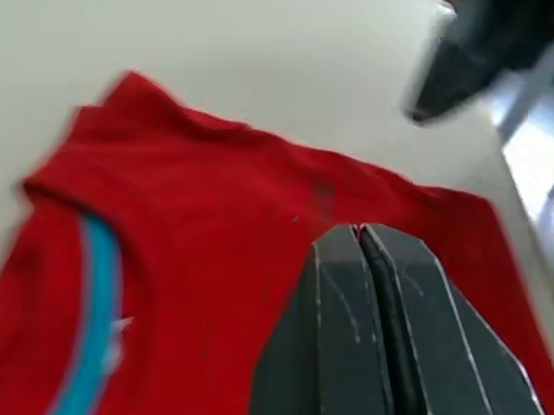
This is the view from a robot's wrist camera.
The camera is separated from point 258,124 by 323 mm.
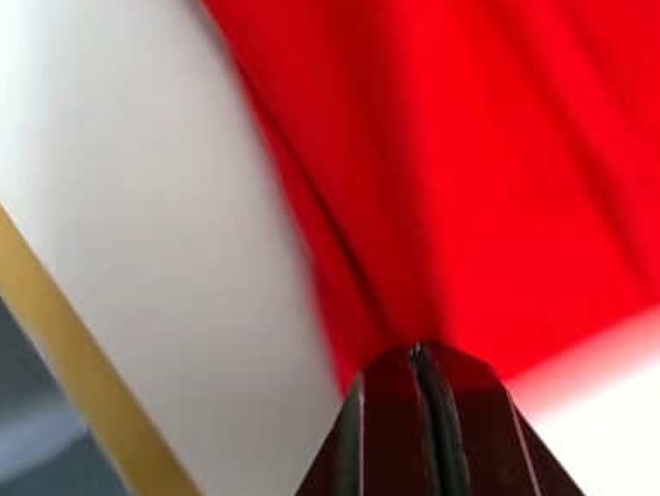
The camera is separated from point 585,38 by 100 mm.
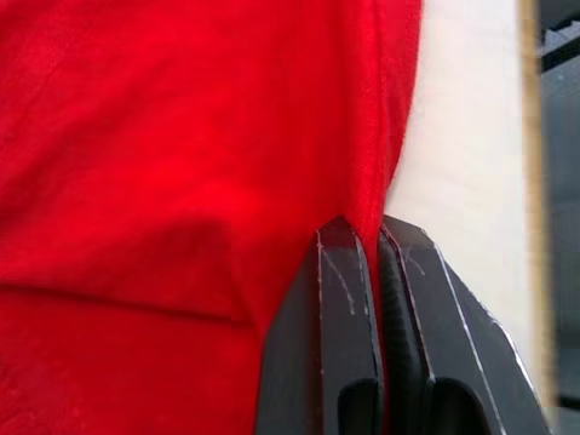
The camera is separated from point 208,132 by 115 mm.
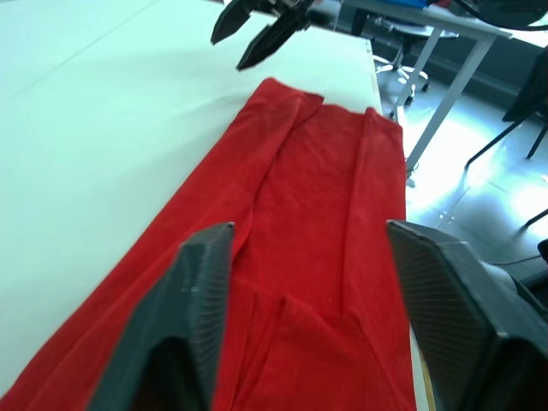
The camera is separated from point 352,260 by 259 mm.
